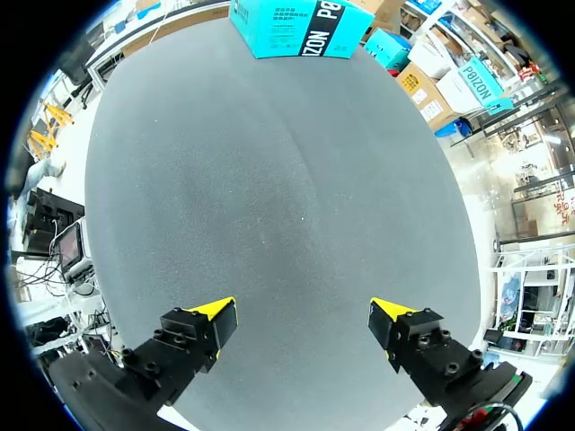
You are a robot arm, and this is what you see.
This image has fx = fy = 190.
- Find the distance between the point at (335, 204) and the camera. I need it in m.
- around 0.234 metres
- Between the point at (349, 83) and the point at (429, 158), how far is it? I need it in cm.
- around 22.2 centimetres
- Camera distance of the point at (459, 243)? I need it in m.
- around 0.298 metres
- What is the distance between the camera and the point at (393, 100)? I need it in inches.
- around 12.0 inches
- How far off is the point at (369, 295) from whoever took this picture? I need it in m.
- around 0.231 metres
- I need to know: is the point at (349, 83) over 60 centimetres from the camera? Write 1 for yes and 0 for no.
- 0
